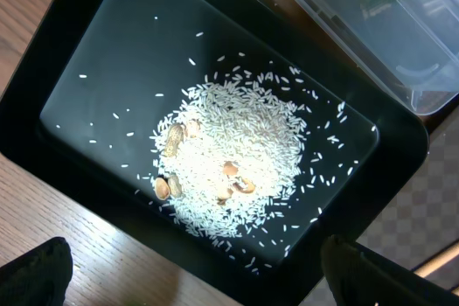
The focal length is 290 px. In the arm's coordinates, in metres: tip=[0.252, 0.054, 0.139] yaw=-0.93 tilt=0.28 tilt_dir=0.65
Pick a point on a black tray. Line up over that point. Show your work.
Black tray: at (136, 48)
Spot straight below the gripper: (194, 161)
Offset right in the image: about -0.046 m
Offset up in the image: about 0.090 m
Image right, in the arm's axes = (cos(yaw), sin(yaw)) = (cos(-0.93), sin(-0.93)) = (0.598, -0.802)
Image up, in the arm's axes = (-sin(yaw), cos(yaw)) = (0.802, 0.598)
Move = offset right * image right + offset up * image up = -0.046 * (0.598, -0.802) + 0.090 * (0.802, 0.598) = (0.045, 0.091) m
New position = tip + move = (0.252, 0.054) + (0.045, 0.091) = (0.297, 0.145) m
Distance to move = sqrt(0.045^2 + 0.091^2) = 0.102 m
Lined up before the move (within 0.02 m)? 0.102 >= 0.02, so no
